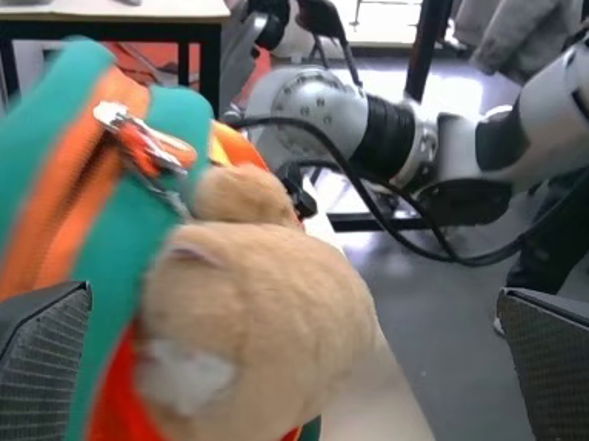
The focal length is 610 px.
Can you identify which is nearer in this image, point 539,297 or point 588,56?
point 539,297

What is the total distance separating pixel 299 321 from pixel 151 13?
97.2 cm

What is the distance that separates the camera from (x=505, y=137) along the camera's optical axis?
40.5 centimetres

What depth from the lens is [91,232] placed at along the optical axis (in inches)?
6.87

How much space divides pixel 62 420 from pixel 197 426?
3.56 inches

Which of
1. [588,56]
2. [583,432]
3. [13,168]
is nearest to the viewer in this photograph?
[583,432]

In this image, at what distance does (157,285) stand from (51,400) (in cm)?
9.3

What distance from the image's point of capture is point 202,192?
0.664 feet

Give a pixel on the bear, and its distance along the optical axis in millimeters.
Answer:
(254, 328), 171 millimeters

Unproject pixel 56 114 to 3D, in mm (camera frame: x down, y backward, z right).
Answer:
(-33, -188, -75)

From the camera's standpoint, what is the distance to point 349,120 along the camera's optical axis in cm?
40.5

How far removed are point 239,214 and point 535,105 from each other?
255mm

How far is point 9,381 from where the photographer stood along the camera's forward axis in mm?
66

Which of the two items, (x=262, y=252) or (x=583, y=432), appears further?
(x=262, y=252)

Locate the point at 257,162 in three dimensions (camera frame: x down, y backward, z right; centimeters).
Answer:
(-2.5, -26.6, -1.6)

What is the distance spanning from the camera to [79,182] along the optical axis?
0.18 m

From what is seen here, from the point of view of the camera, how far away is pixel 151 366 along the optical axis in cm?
17.2

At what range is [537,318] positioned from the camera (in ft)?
0.31
